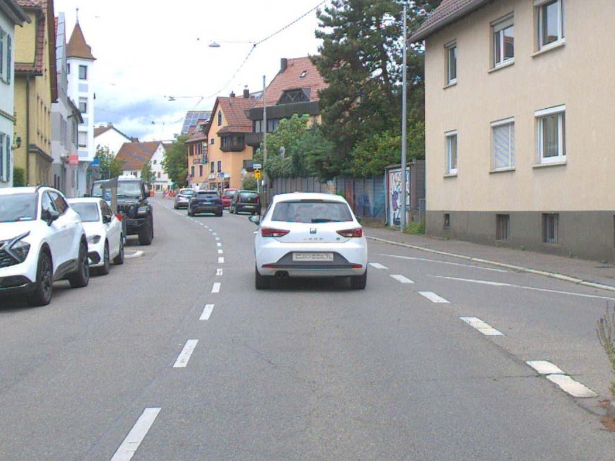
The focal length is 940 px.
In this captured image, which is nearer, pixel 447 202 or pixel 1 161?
pixel 1 161

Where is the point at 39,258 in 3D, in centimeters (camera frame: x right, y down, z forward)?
(-358, 35, 1291)

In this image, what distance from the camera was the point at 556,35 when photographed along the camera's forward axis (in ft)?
83.9

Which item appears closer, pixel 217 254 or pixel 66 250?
pixel 66 250

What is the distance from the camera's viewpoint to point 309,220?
1385 cm

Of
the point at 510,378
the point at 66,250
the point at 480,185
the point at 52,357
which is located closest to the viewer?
the point at 510,378

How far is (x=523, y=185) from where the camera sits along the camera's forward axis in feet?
83.8

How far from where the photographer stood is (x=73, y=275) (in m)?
15.4

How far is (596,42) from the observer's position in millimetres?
21479

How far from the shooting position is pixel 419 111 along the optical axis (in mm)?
38669

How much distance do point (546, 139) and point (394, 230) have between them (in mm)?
12723

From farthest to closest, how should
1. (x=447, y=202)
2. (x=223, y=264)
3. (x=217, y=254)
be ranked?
1. (x=447, y=202)
2. (x=217, y=254)
3. (x=223, y=264)

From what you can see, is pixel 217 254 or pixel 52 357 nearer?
pixel 52 357

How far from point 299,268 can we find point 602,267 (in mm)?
9062

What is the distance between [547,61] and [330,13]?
18.0 m

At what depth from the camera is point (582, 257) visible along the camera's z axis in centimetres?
2241

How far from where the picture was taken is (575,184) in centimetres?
2264

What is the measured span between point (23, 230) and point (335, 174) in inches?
1368

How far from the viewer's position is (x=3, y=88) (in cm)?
2952

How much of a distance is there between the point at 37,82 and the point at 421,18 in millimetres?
16138

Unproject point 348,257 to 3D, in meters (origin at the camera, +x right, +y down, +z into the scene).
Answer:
(0.60, 0.37, 13.67)

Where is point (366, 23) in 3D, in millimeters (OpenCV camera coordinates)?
(2517, -8495, 40277)

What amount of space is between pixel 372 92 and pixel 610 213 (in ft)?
64.8
